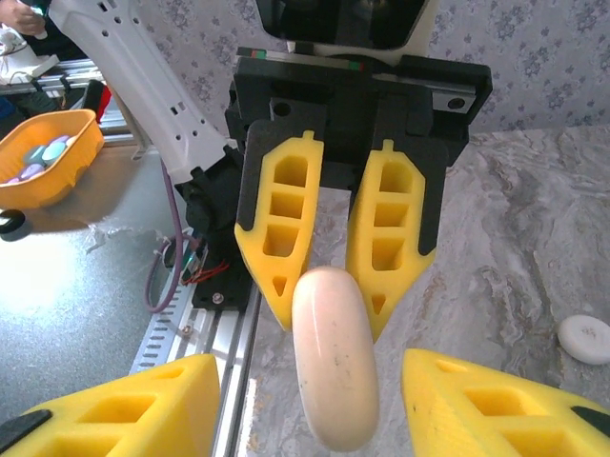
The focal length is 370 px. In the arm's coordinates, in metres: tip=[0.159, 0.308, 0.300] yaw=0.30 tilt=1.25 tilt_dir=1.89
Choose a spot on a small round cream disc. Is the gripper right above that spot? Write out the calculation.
Small round cream disc: pixel (583, 335)
Spot straight below the gripper: (312, 380)
Error right in the picture ≈ 0.247 m
Error up in the picture ≈ 0.142 m
Picture right, in the arm's axes = (cos(yaw), sin(yaw)) = (cos(0.30), sin(0.30)) = (0.955, 0.296)
Picture up, in the arm's axes = (-sin(yaw), cos(yaw)) = (-0.296, 0.955)
Move = error right × picture right + error up × picture up = 0.247 × (0.955, 0.296) + 0.142 × (-0.296, 0.955) = (0.194, 0.209) m
New position = tip + move = (0.159, 0.308) + (0.194, 0.209) = (0.353, 0.517) m
Distance to move = √(0.194² + 0.209²) = 0.285 m
Lined up (within 0.02 m)? 0.285 ≥ 0.02, so no
